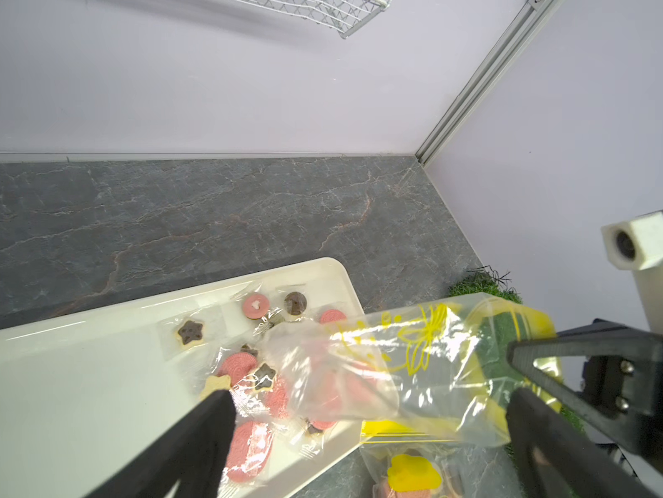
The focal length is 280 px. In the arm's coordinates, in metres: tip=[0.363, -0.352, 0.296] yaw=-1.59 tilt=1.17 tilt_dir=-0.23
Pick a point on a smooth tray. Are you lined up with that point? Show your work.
Smooth tray: pixel (69, 369)
Where the gripper would land if it went straight down: (247, 453)
Gap right in the picture ≈ -0.168 m
Gap up in the picture ≈ 0.055 m
Picture right, in the arm's axes = (cos(yaw), sin(yaw)) = (cos(-1.59), sin(-1.59)) = (-0.019, -1.000)
Picture up, in the arm's axes = (-sin(yaw), cos(yaw)) = (1.000, -0.019)
Move = gap right · picture right + gap up · picture up = -0.168 · (-0.019, -1.000) + 0.055 · (1.000, -0.019) = (0.058, 0.167) m
Target = tip + move = (0.363, -0.352) + (0.058, 0.167) = (0.421, -0.185) m
Distance to move = √(0.058² + 0.167²) = 0.177 m
Lined up (within 0.02 m)? 0.177 ≥ 0.02, so no
